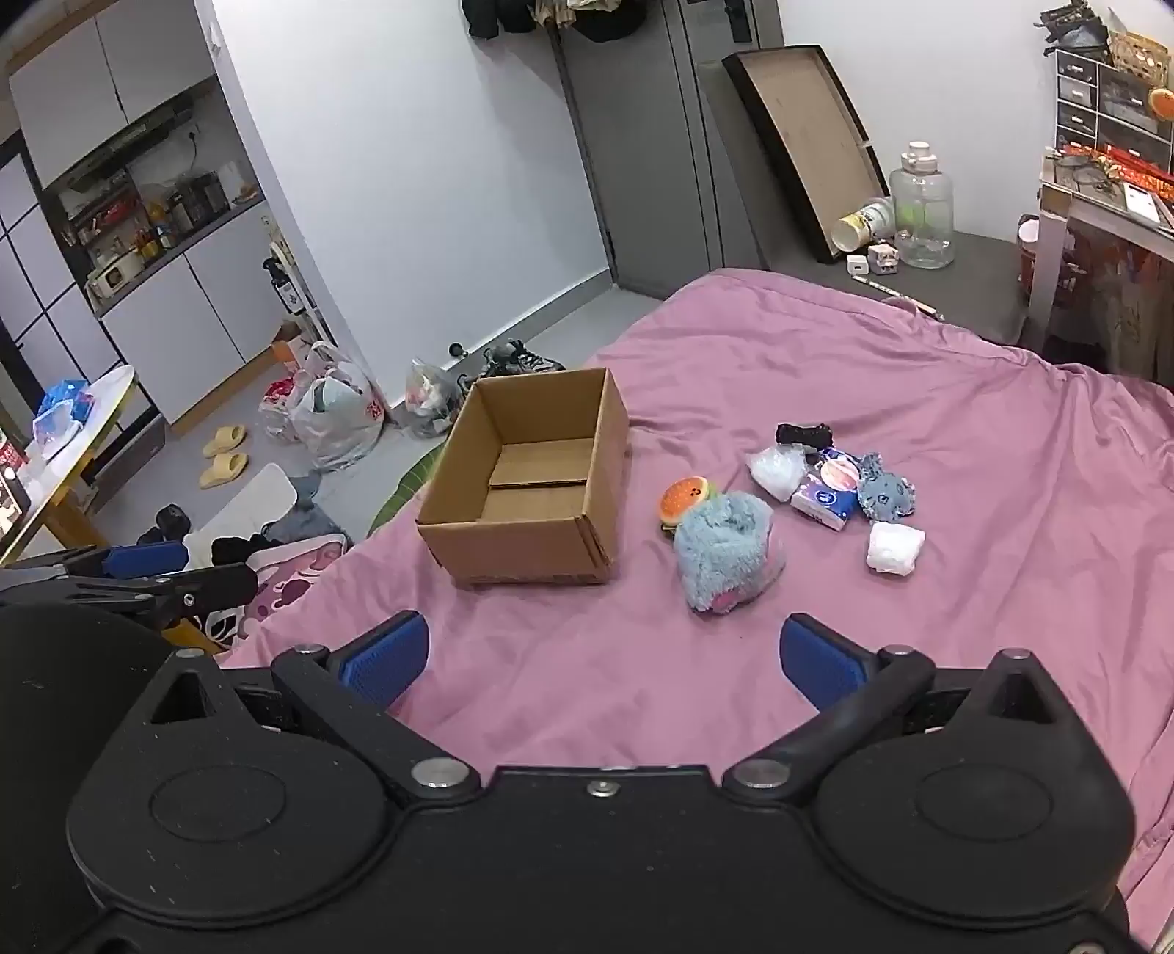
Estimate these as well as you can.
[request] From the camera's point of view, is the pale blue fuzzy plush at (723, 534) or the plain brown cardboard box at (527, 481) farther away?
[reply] plain brown cardboard box
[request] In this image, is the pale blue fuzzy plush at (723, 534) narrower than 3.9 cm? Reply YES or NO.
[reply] NO
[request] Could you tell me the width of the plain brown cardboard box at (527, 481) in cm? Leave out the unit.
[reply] 18.5
